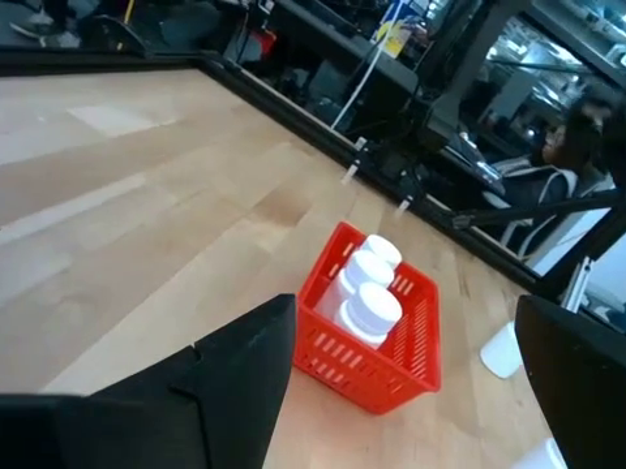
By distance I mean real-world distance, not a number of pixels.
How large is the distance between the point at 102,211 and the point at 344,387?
22.9 centimetres

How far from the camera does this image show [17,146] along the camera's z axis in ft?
1.15

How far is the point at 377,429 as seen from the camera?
306mm

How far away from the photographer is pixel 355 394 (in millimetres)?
308

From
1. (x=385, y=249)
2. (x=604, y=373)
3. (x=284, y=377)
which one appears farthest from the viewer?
(x=385, y=249)

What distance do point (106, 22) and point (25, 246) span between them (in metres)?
0.42

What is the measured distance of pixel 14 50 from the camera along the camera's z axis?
43.2 cm

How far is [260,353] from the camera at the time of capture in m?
0.08

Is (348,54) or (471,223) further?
(348,54)

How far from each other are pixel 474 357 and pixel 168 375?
0.46 metres

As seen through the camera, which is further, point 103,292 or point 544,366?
point 103,292

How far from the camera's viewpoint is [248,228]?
1.404ft

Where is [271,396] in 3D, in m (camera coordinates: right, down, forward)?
(-0.008, 0.034, 0.089)

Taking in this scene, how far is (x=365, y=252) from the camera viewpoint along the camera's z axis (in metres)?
0.35

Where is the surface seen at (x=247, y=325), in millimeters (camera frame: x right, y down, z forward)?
(-13, 18, 87)

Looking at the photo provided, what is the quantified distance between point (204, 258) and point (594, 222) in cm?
71.1

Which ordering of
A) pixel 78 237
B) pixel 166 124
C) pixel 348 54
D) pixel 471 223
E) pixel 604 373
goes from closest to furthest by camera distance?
pixel 604 373, pixel 78 237, pixel 166 124, pixel 471 223, pixel 348 54

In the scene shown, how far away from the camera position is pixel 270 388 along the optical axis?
8.8 cm

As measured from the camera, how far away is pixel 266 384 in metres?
0.09

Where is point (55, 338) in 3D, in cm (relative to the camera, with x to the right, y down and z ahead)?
(-13.9, 5.7, 24.3)

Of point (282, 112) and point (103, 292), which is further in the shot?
point (282, 112)

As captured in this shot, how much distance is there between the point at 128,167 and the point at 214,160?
0.12 metres

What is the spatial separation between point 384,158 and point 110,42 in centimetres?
43.2
